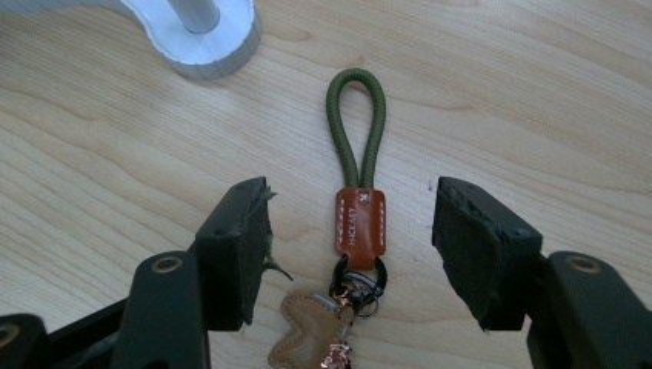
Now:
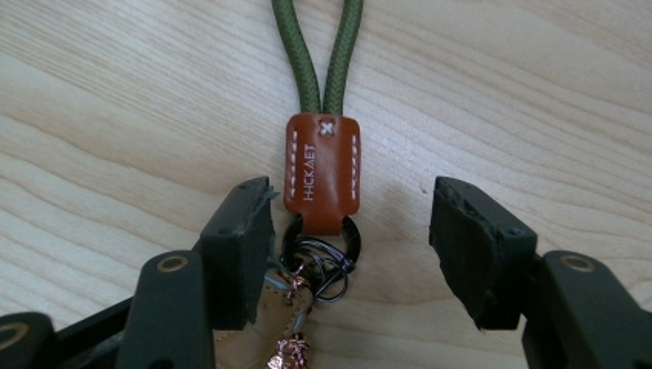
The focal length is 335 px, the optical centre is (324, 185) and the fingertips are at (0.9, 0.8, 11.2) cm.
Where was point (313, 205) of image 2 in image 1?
[354, 248]
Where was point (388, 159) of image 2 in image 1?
[405, 217]
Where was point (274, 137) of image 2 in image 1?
[326, 202]
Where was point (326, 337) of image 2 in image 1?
[363, 346]
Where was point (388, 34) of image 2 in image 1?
[402, 133]
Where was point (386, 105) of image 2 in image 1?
[402, 180]
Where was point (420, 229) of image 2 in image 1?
[429, 267]
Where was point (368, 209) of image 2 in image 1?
[392, 252]
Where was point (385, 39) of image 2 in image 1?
[401, 136]
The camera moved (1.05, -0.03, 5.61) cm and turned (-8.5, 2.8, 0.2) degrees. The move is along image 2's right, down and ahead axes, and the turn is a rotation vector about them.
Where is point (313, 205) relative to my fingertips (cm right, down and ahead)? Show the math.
Match in image 1: (354, 248)
Lens distortion: small
Without the rotation = (354, 248) rotated by (8.5, -2.8, -0.2) degrees = (337, 197)
Disparity in x = 337 - 313 = 24 px
Pixels from centre = 337 - 324 = 13 px
Depth = (focal length · move right - pixels from centre · move ahead) / disparity = (335 · 1.05 - 13 · 5.61) / 24 = (351.75 - 72.93) / 24 = 278.82 / 24 = 11.6 cm
Right of the camera = (x - centre x) · depth / focal length = (313 - 324) · 11.6 / 335 = -0.4 cm
Down from the camera = (y - centre y) · depth / focal length = (205 - 185) · 11.6 / 335 = 0.7 cm
From the fingertips = (right, down, depth) - fingertips = (-0.4, 0.7, 11.6) - (0.9, 0.8, 11.2) = (-1.3, -0.1, 0.4) cm
Would the fingertips close on that exact spot? yes
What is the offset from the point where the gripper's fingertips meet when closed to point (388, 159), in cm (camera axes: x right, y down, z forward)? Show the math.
Match in image 1: (405, 217)
Lens distortion: small
Without the rotation = (405, 217) rotated by (8.5, -2.8, -0.2) degrees = (388, 167)
Disparity in y = 167 - 159 = 8 px, too small to triangulate
Depth ≈ 12.1 cm
Right of the camera = (x - centre x) · depth / focal length = (388 - 324) · 12.1 / 335 = 2.3 cm
Down from the camera = (y - centre y) · depth / focal length = (159 - 185) · 12.1 / 335 = -0.9 cm
From the fingertips = (right, down, depth) - fingertips = (2.3, -0.9, 12.1) - (0.9, 0.8, 11.2) = (1.4, -1.7, 0.9) cm
Would the fingertips close on that exact spot? maybe
